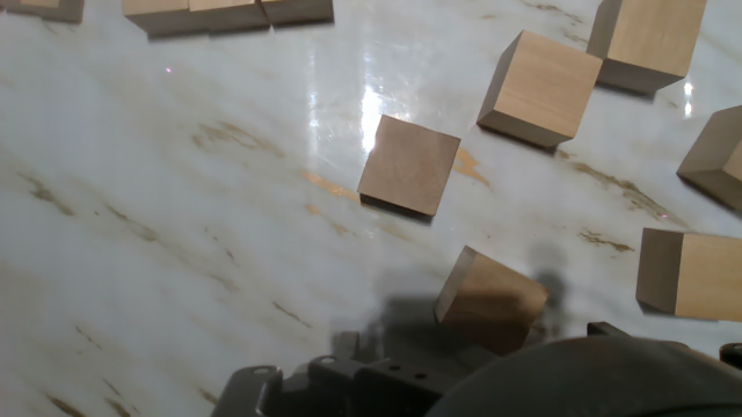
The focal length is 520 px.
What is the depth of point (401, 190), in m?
0.366
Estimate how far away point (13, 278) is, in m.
0.427
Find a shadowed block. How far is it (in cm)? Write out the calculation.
Location: (490, 301)
Opposite edges: (470, 340), (508, 268)
Apparent size = √((508 − 470)² + (340 − 268)²) = 81 px
Actual size ≈ 5.7 cm
Distance = focal length × actual size / apparent size = 520 × 5.7 / 81 = 36.6 cm
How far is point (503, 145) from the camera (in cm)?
42.5
